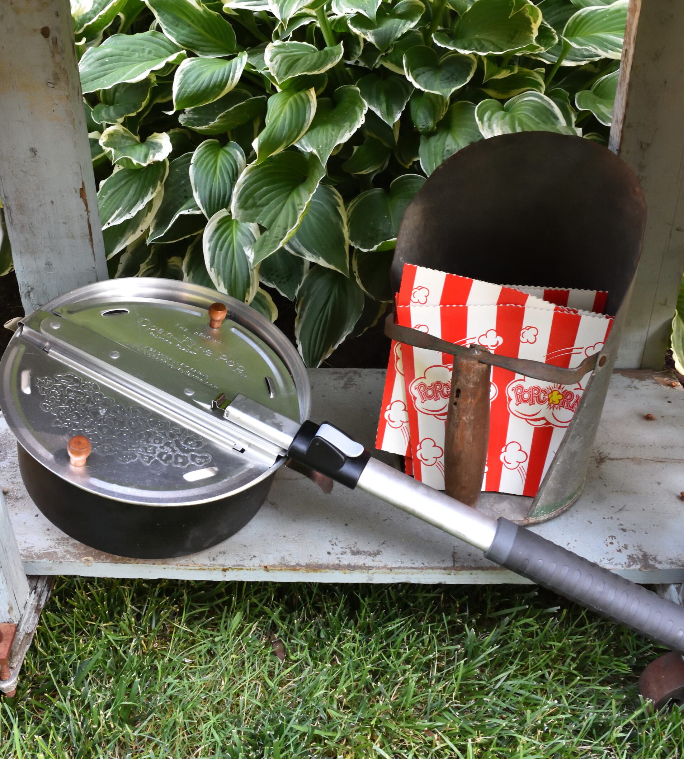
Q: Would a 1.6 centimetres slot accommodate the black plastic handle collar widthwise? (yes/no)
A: No
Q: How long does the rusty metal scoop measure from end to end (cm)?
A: Approximately 32.2 centimetres
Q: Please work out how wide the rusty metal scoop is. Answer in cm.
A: Approximately 19.9 centimetres
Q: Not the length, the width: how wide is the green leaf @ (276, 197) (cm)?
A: Approximately 7.0 centimetres
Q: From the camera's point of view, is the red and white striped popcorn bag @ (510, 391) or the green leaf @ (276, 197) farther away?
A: The green leaf
